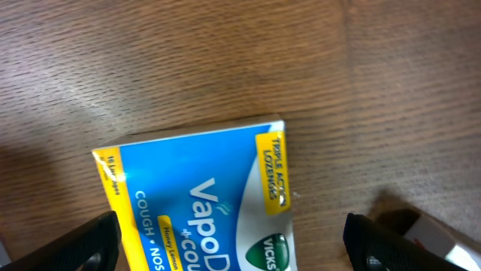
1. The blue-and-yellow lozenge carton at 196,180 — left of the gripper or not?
Yes
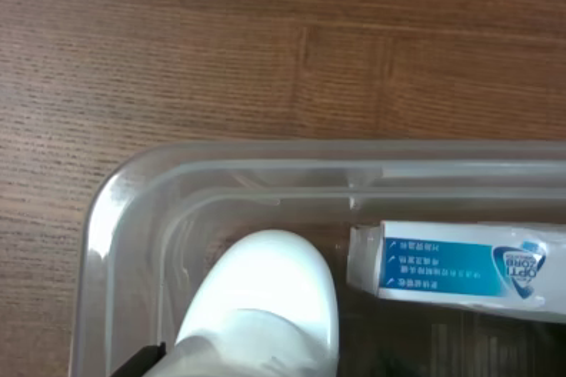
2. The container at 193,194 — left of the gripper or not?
Yes
